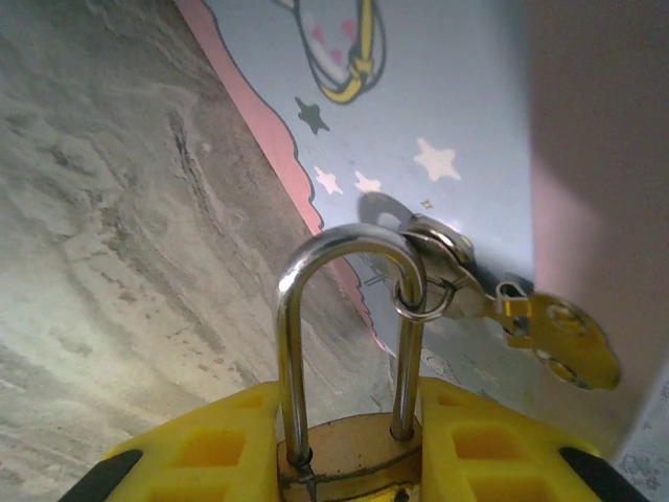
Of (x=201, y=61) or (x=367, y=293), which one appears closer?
(x=201, y=61)

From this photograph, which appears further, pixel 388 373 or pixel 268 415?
pixel 388 373

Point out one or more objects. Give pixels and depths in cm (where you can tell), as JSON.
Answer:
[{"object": "ring", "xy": [423, 303]}, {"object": "table", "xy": [105, 209], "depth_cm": 6.9}]

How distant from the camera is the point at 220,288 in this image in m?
0.092

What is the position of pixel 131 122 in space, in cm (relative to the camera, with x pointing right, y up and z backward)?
(-3.4, 2.1, -6.7)

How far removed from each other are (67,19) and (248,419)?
0.068 metres

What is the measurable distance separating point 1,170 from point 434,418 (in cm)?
7.8

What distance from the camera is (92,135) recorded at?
0.064 metres

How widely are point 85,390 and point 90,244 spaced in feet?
0.101

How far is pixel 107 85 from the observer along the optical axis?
0.206 feet

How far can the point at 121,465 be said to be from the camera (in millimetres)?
60

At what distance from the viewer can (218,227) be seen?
0.086 m

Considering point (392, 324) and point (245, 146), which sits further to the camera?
point (392, 324)

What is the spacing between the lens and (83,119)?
63mm

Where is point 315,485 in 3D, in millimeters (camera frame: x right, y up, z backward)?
(-4, -42, -72)

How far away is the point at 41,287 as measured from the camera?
6.7cm

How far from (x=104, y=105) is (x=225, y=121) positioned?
21 millimetres

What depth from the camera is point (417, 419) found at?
80mm
